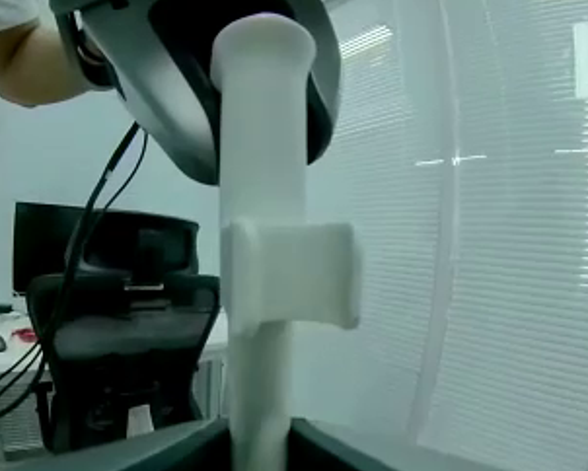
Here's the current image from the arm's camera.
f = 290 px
Q: Could you work out the distance between the surface at (487, 172) and the surface at (322, 72)? Give it in inches.
A: 36.3 inches
Q: Could you work out the distance between the surface at (53, 343) and the surface at (400, 63)? Give it in inches.
A: 56.4 inches
Q: Could you work out the distance between the surface at (322, 129) and the surface at (160, 423)? Give it in inches.
A: 38.2 inches
Q: Where along the depth axis is the surface at (400, 63), counting from the camera? Give it in inches.
A: 41.5 inches
Q: Depth to the surface at (302, 335), please. Give it in inches.
A: 48.5 inches
Q: For the surface at (487, 172) and the surface at (53, 343), whose distance to the camera is larger?
A: the surface at (487, 172)
Q: Depth of the surface at (322, 129) from the viewer? Give it in inches.
A: 4.2 inches
